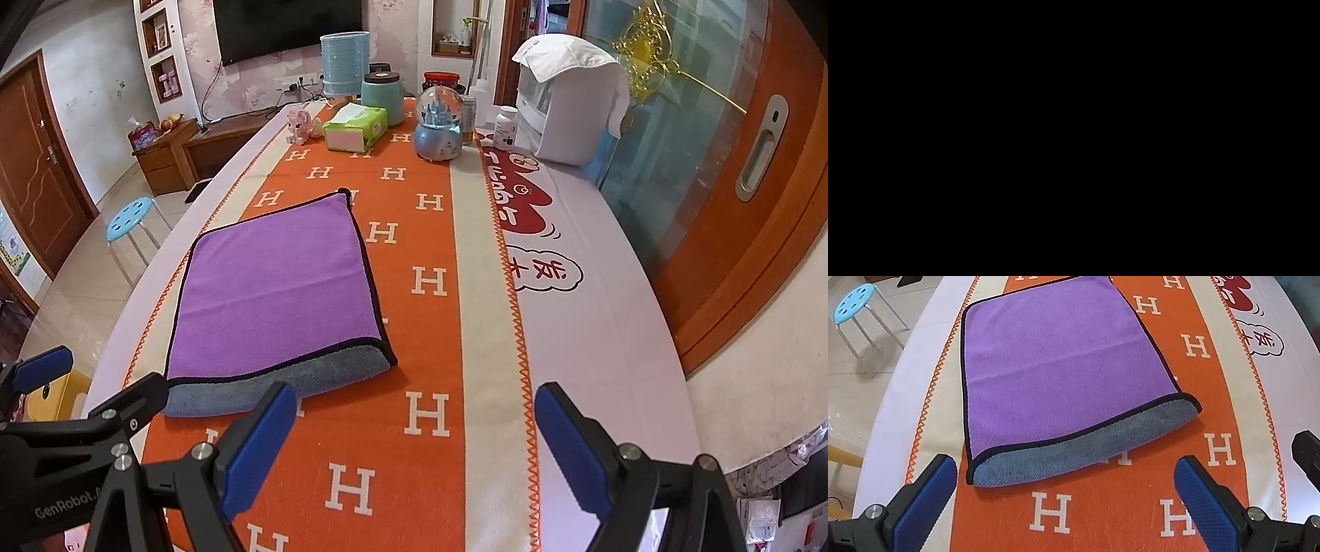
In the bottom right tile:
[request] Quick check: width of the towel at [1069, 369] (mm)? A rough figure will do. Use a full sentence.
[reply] The estimated width of the towel at [1069, 369] is 296 millimetres.
